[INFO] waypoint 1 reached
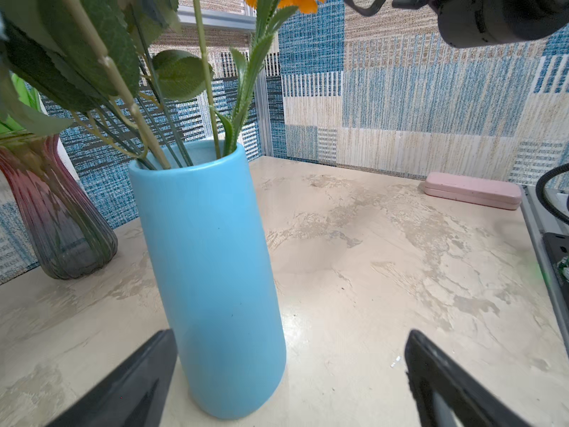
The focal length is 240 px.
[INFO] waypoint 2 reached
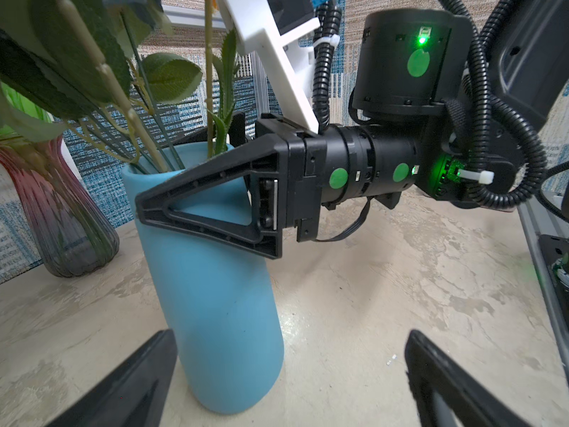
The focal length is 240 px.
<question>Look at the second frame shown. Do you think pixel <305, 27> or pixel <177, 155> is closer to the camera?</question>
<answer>pixel <305, 27></answer>
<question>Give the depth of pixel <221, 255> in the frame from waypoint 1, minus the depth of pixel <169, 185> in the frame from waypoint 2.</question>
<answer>3.0 cm</answer>
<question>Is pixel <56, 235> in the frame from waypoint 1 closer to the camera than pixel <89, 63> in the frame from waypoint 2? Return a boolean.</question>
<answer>false</answer>
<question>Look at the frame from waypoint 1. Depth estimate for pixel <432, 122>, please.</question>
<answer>approximately 58.6 cm</answer>
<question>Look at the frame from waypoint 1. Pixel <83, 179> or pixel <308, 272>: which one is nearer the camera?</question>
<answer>pixel <308, 272></answer>
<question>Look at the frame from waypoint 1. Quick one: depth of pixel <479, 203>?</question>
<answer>approximately 48.6 cm</answer>
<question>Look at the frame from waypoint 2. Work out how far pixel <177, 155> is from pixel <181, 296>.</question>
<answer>approximately 9.1 cm</answer>
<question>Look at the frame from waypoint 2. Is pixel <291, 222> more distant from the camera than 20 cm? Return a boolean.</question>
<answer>false</answer>
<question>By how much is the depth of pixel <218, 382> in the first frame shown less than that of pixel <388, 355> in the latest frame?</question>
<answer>6.5 cm</answer>
